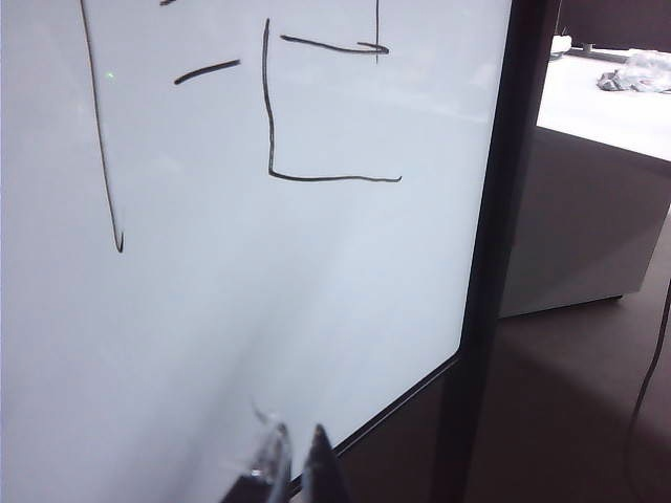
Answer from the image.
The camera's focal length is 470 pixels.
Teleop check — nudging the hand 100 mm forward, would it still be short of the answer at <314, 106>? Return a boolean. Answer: True
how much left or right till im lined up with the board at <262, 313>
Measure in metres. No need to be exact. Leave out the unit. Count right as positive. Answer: -0.04
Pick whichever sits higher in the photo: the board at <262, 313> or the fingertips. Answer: The board at <262, 313>
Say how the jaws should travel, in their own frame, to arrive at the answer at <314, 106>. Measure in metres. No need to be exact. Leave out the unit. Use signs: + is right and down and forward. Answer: -0.01, -0.03, 0.18
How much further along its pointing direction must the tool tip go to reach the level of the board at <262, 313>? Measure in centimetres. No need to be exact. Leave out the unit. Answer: 15
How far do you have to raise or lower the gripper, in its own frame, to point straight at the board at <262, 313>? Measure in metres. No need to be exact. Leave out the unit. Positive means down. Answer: 0.08
